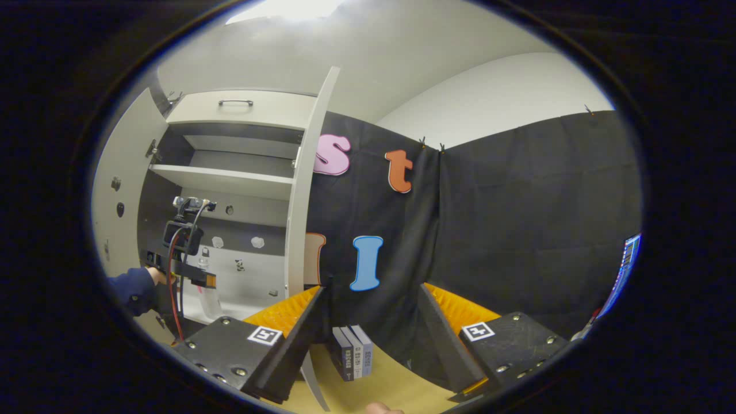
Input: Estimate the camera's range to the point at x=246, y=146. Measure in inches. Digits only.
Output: 19
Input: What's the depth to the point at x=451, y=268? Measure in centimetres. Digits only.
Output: 82
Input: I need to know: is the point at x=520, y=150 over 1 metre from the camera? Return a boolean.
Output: false
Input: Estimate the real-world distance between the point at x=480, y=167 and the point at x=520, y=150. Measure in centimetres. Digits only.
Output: 25
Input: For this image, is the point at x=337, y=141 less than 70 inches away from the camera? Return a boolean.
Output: true
